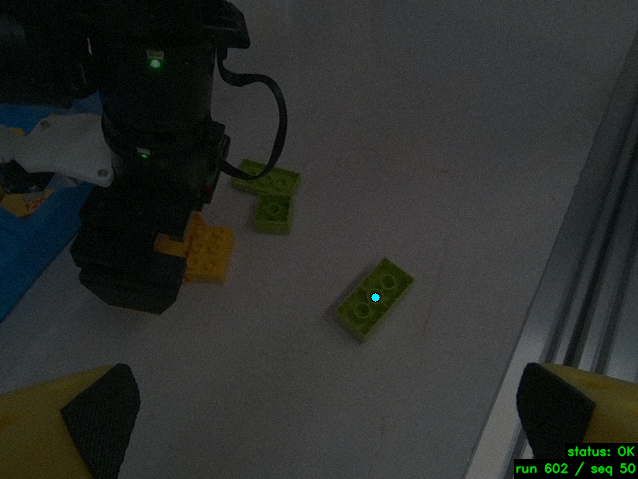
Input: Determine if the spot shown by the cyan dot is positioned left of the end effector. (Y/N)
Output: N
